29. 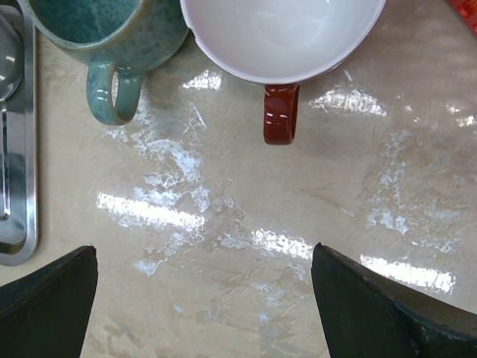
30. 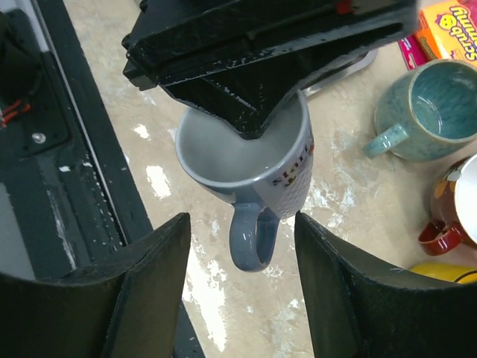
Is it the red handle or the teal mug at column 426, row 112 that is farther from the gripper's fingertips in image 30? The teal mug
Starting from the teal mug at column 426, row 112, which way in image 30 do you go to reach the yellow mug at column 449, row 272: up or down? Down
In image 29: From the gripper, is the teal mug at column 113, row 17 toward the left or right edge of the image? Left
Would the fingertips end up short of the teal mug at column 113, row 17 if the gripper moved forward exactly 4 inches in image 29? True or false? True
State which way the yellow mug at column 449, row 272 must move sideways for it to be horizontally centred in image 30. Left
